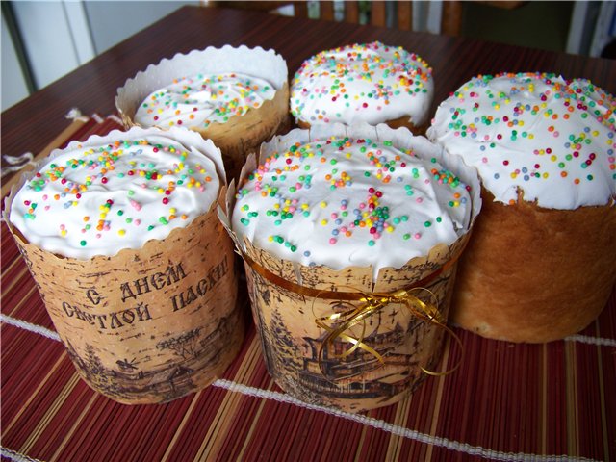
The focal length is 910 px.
> Where along the depth axis is the surface at (x=576, y=331), counting from the camera? Measure in centimeters.
46.4 cm
> Where along the depth axis is the gold ribbon seen at (x=366, y=310), counting from the camera? Measure in centimeters.
38.3 cm
> Where along the depth axis is the tall kulich with crust seen at (x=352, y=259), counting from the camera? Measure in centimeters.
37.7 cm
> Where along the depth axis is the white icing topping seen at (x=350, y=204), counting from the camera? Measure in centimeters.
39.6 cm
> Where along the depth axis is the surface at (x=212, y=118), counting from the camera? Measure in centimeters.
47.9 cm
> Where along the depth axis is the surface at (x=153, y=220), counting from the camera? Measure in centimeters.
39.5 cm
> the camera and the surface at (x=234, y=204) less than 80 cm apart?
yep
> Can you measure the white icing topping seen at (x=350, y=204) to the tall kulich with crust seen at (x=352, y=259)? Measure in centimeters.
3.0 cm
